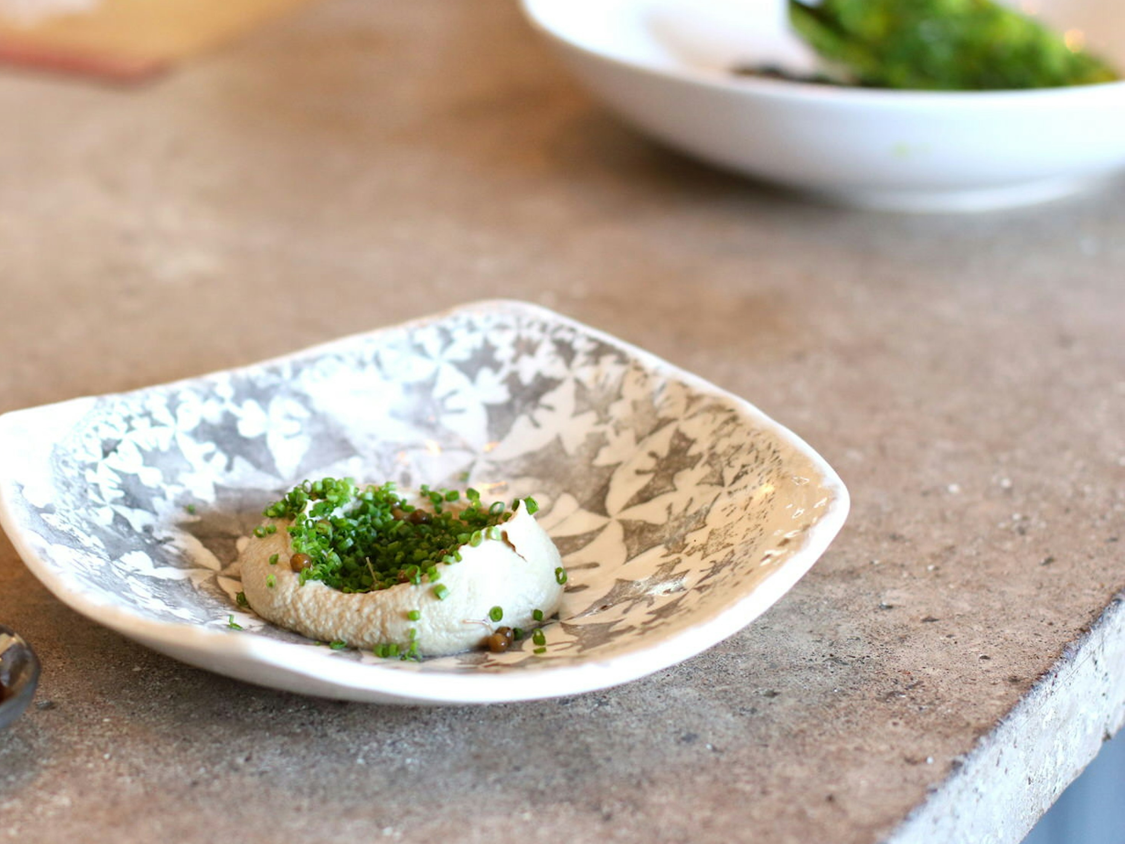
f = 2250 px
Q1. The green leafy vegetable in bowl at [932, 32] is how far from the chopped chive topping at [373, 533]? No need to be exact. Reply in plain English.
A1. Measured in 3D, the distance from the chopped chive topping at [373, 533] to the green leafy vegetable in bowl at [932, 32] is 40 cm.

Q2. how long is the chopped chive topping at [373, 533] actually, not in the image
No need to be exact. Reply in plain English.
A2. The real-world length of the chopped chive topping at [373, 533] comes to approximately 6 cm.

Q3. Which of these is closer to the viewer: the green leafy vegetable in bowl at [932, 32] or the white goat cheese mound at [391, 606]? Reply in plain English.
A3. From the camera's viewpoint, the closer of the green leafy vegetable in bowl at [932, 32] and the white goat cheese mound at [391, 606] is the white goat cheese mound.

